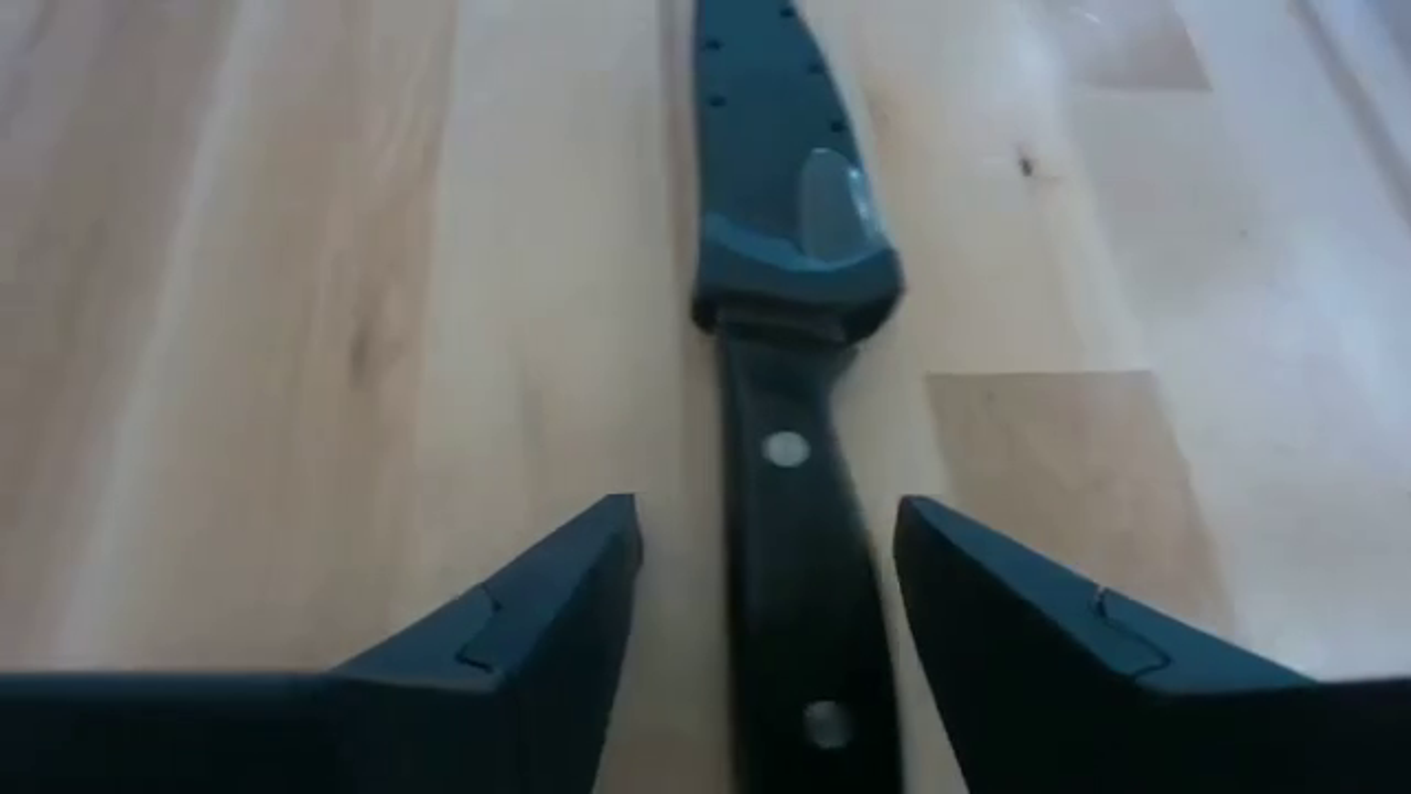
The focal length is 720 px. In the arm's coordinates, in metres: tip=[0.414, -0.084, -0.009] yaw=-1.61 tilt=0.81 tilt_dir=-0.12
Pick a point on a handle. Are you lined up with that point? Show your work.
Handle: at (785, 508)
Spot straight below the gripper: (776, 529)
Offset right in the image: about 0.000 m
Offset up in the image: about -0.001 m
Image right, in the arm's axes = (cos(yaw), sin(yaw)) = (cos(-1.61), sin(-1.61)) = (-0.039, -0.999)
Image up, in the arm's axes = (-sin(yaw), cos(yaw)) = (0.999, -0.039)
Move = offset right * image right + offset up * image up = 0.000 * (-0.039, -0.999) + (-0.001) * (0.999, -0.039) = (-0.001, 0.000) m
Target = tip + move = (0.414, -0.084) + (-0.001, 0.000) = (0.413, -0.084) m
Length of the move = sqrt((-0.001)^2 + 0.000^2) = 0.001 m
Lined up (within 0.02 m)? 0.001 < 0.02, so yes
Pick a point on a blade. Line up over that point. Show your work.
Blade: at (770, 133)
Spot straight below the gripper: (776, 529)
Offset right in the image: about 0.000 m
Offset up in the image: about 0.069 m
Image right, in the arm's axes = (cos(yaw), sin(yaw)) = (cos(-1.61), sin(-1.61)) = (-0.039, -0.999)
Image up, in the arm's axes = (-sin(yaw), cos(yaw)) = (0.999, -0.039)
Move = offset right * image right + offset up * image up = 0.000 * (-0.039, -0.999) + 0.069 * (0.999, -0.039) = (0.069, -0.003) m
Target = tip + move = (0.414, -0.084) + (0.069, -0.003) = (0.483, -0.087) m
Length of the move = sqrt(0.069^2 + (-0.003)^2) = 0.069 m
Already lined up (within 0.02 m)? 0.069 >= 0.02, so no
